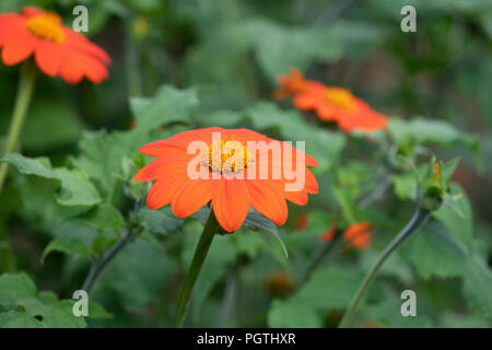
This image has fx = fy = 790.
Can the hand, opened 3 cm, get around the yellow pollen-covered disc florets at (x=226, y=156)? (yes/no)
yes
between the thick green flower stem at (x=382, y=259) and the mexican sunflower at (x=225, y=175) which is further from camera
thick green flower stem
Before I go further, how long is the mexican sunflower at (x=225, y=175), in cm? Just the number.
7
